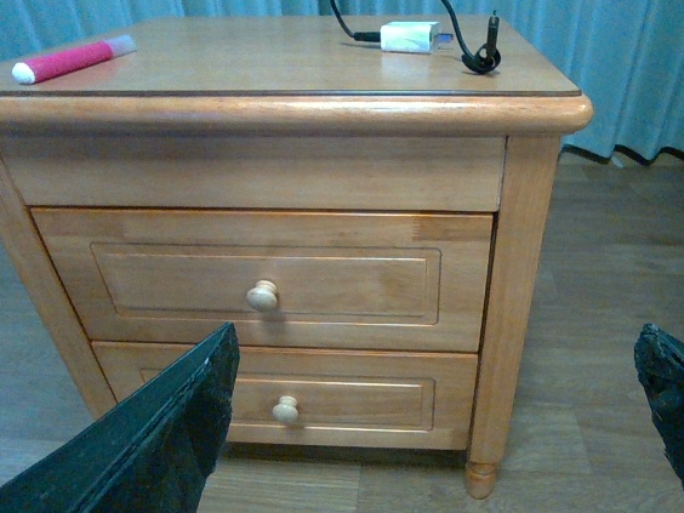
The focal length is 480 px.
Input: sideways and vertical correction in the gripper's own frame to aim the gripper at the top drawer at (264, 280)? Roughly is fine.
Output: 11 centimeters to the left / 17 centimeters down
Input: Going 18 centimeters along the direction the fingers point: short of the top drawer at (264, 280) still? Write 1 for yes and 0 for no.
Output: 1
